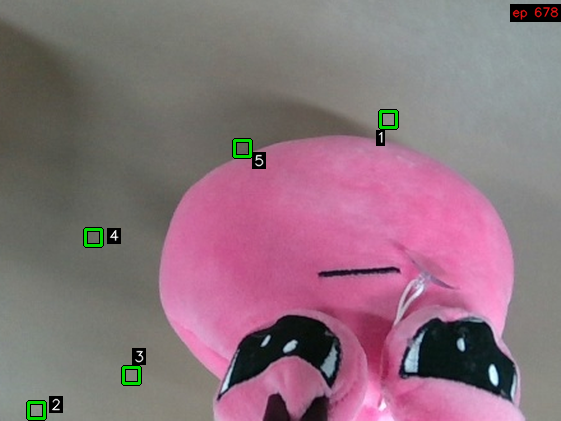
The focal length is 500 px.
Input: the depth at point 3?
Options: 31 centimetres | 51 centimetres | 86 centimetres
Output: 51 centimetres
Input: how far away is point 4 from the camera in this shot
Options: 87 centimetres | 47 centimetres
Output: 47 centimetres
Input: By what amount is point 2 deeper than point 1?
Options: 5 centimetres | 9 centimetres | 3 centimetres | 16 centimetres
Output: 16 centimetres
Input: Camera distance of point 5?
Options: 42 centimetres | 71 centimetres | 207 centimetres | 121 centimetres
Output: 42 centimetres
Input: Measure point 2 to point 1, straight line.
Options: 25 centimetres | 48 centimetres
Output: 48 centimetres
